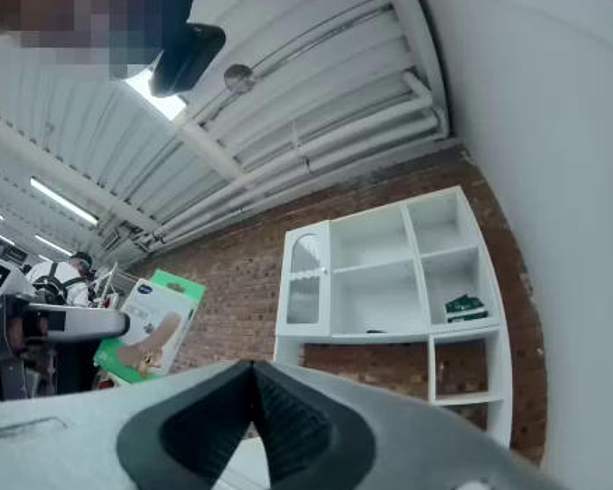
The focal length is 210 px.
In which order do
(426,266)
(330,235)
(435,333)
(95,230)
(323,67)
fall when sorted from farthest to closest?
(95,230), (323,67), (330,235), (426,266), (435,333)

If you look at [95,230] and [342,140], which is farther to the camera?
[95,230]

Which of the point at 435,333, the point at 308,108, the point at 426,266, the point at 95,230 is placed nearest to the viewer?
the point at 435,333

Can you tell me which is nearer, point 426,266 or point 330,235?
point 426,266

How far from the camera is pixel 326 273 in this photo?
1127 mm

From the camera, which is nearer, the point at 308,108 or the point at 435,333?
the point at 435,333

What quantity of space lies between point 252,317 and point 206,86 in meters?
2.01

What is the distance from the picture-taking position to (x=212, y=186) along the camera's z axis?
2.40m

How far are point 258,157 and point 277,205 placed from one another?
21.43 inches

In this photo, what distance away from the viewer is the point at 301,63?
1.37 m

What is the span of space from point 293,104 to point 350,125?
0.59m

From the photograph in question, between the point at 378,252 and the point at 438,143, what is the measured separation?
1.07 meters

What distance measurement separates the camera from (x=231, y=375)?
86 millimetres

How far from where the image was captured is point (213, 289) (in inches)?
80.20

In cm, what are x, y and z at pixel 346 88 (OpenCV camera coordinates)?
(37.7, -125.4, 154.3)

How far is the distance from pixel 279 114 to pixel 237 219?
1.26 metres

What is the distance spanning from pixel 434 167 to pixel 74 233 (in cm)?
669.4

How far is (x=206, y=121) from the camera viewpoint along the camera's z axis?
5.596 ft

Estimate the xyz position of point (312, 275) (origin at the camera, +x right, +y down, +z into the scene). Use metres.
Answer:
(0.037, 0.165, 1.170)

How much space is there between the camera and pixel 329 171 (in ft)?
5.87

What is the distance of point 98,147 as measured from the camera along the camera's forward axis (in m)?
1.68

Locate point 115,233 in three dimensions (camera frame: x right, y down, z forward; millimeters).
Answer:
(-3453, -258, 2867)

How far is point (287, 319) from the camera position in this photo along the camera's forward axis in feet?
3.62
